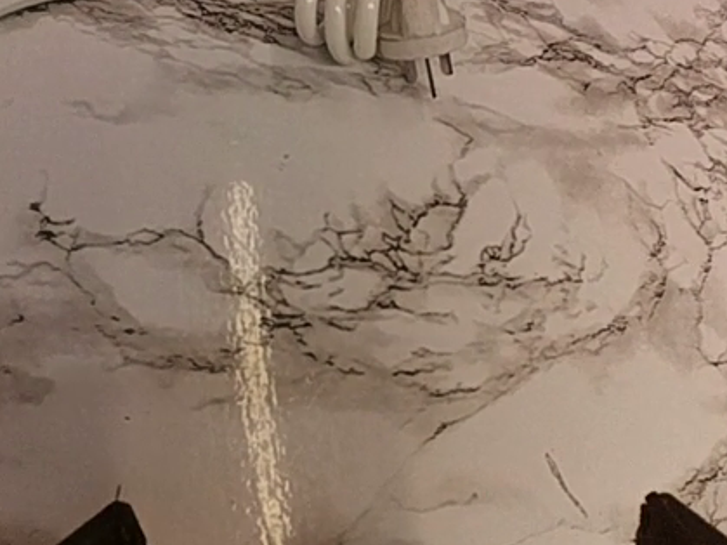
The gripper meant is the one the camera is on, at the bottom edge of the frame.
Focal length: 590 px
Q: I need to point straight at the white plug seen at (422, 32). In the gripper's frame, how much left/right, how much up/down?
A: 1.1 cm right / 7.0 cm up
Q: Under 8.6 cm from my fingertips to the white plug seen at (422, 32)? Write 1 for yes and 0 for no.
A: 0
